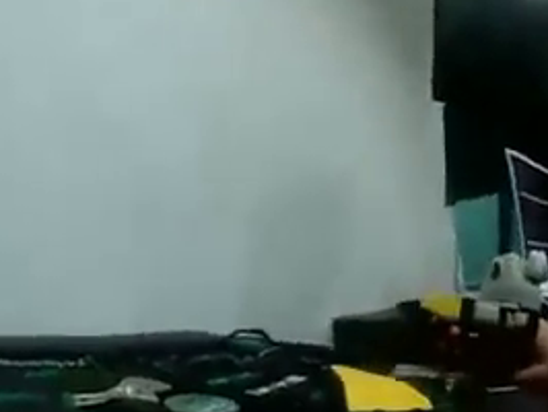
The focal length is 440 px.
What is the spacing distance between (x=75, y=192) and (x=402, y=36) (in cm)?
214.3

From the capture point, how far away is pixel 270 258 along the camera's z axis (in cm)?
116.4

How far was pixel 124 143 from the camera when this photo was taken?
0.782m

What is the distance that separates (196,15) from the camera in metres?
0.977

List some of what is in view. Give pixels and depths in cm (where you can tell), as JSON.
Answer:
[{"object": "black screen", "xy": [499, 60], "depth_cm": 69.8}, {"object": "open toolbox", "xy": [91, 400], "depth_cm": 25.9}, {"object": "laptop", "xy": [544, 229]}]

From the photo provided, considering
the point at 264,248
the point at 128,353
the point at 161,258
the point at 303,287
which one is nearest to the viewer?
the point at 128,353

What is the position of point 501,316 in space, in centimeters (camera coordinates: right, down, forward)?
(26.6, 12.1, 43.3)

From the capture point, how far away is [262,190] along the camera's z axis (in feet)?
3.742

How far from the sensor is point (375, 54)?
189.0 cm

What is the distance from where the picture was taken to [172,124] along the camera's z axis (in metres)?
0.887

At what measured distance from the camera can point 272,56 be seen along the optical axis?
1.217 meters

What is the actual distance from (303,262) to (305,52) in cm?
66.5

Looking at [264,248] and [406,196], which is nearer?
[264,248]

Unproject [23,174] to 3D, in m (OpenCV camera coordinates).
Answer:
(-0.393, -0.049, 0.605)

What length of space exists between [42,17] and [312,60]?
37.21 inches

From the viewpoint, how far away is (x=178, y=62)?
91.3cm

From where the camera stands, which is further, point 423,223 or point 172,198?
point 423,223

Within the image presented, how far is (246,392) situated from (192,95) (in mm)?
735
